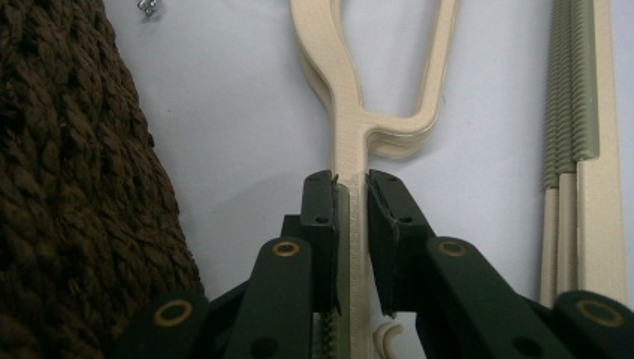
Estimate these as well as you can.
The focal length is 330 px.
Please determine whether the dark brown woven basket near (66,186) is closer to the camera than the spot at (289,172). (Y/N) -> Y
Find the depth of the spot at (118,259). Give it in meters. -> 0.07
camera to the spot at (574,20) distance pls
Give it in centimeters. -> 13
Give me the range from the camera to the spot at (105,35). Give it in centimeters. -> 13
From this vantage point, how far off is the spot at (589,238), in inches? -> 3
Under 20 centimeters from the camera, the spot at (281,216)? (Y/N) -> Y
